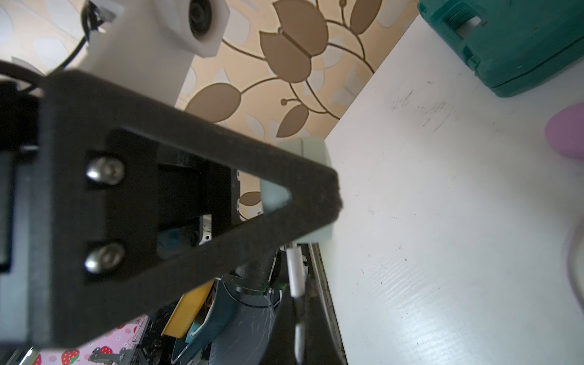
Operator: For this image, is the point at (189, 95) less than 0.92 metres away from the camera?
Robot: Yes.
Operator: Say the depth of the point at (352, 352). In metres, please. Number only.
Robot: 0.259
Operator: Which is closer to where the photo was taken from, the point at (380, 75) or the point at (291, 104)?
Robot: point at (380, 75)
Operator: Work out whether the point at (371, 238) or the point at (486, 304) is the more distant one.
Robot: point at (371, 238)
Operator: Distance of the point at (224, 272) from the lens? In metres, please. Number only.
Robot: 0.063
Operator: Not the pixel distance, the real one: how far is the point at (189, 95) from the point at (371, 238)? In metres, please. Number only.
Robot: 0.481
